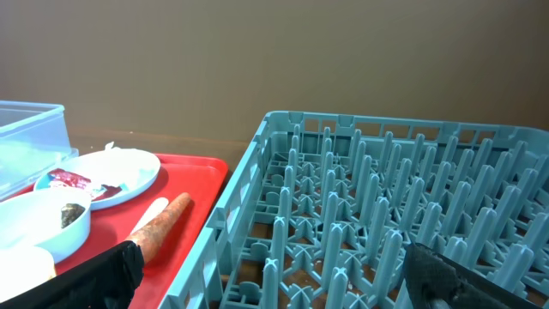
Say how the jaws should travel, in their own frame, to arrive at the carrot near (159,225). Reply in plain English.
It's 5.5 inches left, 5.9 inches down and 7.8 inches forward in the gripper's frame.

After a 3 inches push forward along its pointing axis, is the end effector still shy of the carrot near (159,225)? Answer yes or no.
yes

